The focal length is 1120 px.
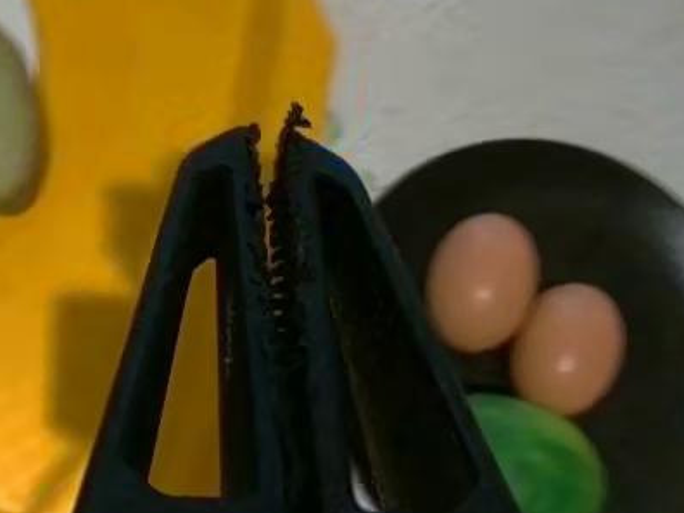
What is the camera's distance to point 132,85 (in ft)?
1.61

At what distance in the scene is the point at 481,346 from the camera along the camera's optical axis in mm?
480

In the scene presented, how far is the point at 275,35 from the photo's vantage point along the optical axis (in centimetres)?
49.4

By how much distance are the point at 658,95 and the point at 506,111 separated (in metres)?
0.08

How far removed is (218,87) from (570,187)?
0.548 feet

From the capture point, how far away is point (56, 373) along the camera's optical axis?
0.46 metres

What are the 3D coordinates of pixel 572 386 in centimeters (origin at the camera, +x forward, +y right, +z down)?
(47.7, 9.1, 5.2)

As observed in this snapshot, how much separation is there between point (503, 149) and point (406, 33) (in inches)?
2.82

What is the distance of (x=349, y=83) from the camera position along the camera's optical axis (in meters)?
0.52

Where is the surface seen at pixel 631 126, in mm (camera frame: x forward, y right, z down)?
(555, 134, -62)

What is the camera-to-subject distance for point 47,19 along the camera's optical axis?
48.3 centimetres

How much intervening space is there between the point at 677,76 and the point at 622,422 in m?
0.17

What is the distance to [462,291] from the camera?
47.4 cm

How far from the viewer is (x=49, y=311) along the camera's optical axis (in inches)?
18.17

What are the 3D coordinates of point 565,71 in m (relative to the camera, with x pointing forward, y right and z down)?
(0.551, 0.103, -0.088)

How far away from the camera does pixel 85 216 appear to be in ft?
1.55
